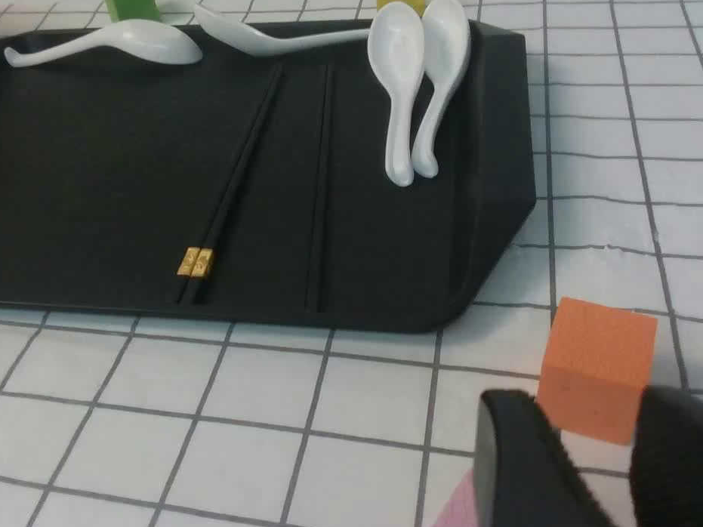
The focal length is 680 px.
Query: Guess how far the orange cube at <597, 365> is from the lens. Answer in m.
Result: The estimated depth of the orange cube at <597, 365> from the camera is 0.230m.
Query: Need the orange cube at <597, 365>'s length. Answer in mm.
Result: Based on the photo, the length of the orange cube at <597, 365> is estimated at 48mm.
